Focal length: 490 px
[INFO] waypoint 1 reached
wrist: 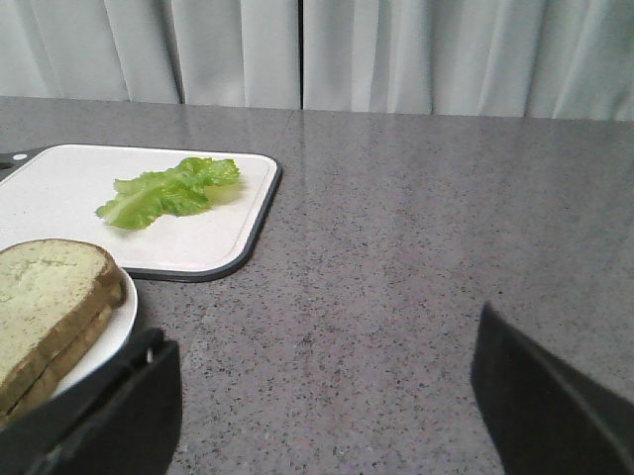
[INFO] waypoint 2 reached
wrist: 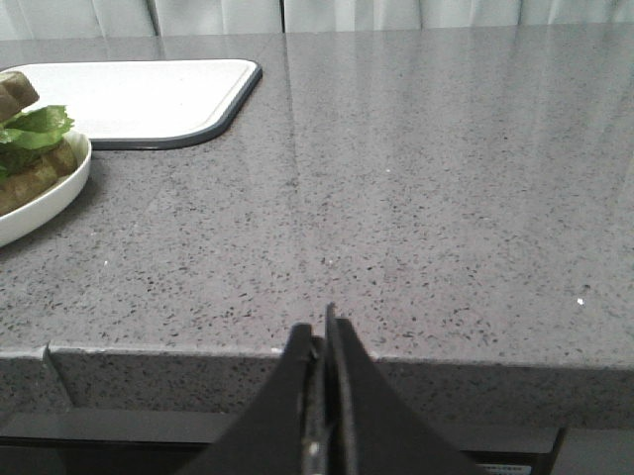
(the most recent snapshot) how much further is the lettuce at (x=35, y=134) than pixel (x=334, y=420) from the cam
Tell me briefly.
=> Looks like 0.194 m.
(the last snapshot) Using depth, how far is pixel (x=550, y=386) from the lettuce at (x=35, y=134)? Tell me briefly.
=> ~0.295 m
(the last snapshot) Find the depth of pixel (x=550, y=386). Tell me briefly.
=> It's 0.189 m away.
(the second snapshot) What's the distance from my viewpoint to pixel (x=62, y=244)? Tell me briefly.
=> It's about 0.268 m away.
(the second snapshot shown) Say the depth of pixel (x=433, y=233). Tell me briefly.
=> Maybe 0.261 m.
